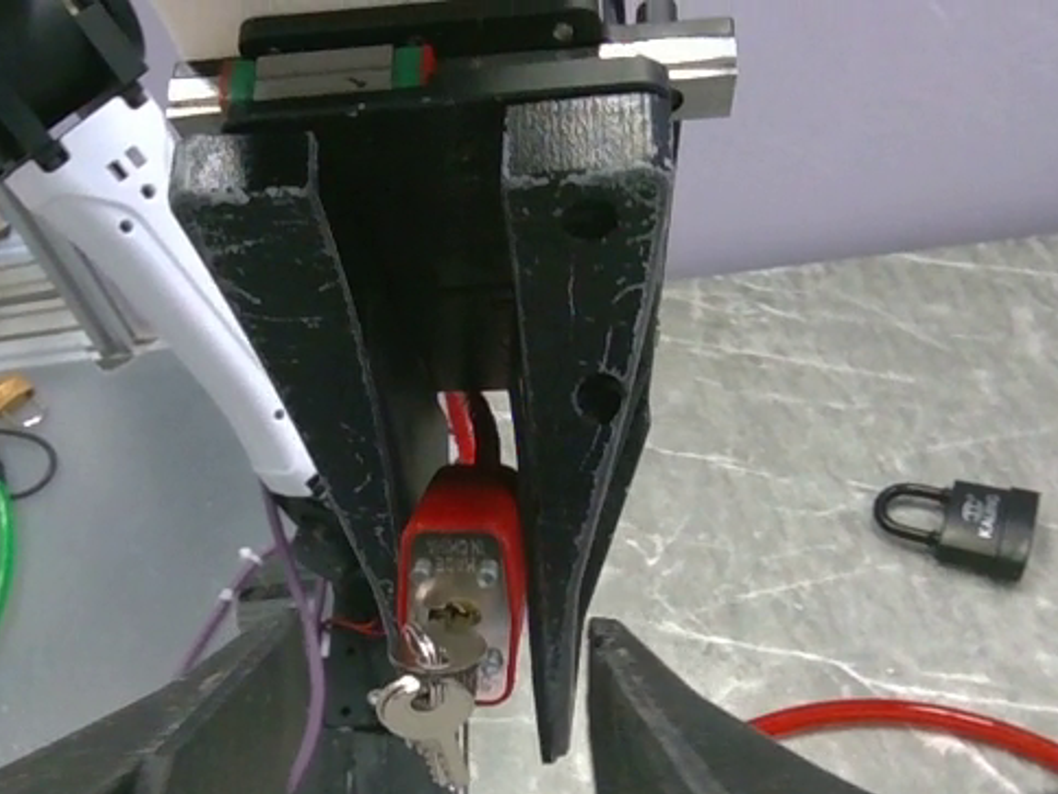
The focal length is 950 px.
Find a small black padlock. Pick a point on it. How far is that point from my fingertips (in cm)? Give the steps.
Where the fingertips would meet: at (439, 640), depth ≈ 14.9 cm
Small black padlock: at (989, 515), depth ≈ 55.5 cm
Ahead = object depth - fingertip depth = 55.5 - 14.9 = 40.6 cm
Right of the fingertips ≈ 30.8 cm
Down from the fingertips ≈ -2.2 cm
Straight-line distance = √(ahead² + right² + down²) = √(40.6² + 30.8² + (-2.2)²) = 51.0 cm
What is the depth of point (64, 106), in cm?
39.4
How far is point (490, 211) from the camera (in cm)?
14.4
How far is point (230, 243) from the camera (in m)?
0.132
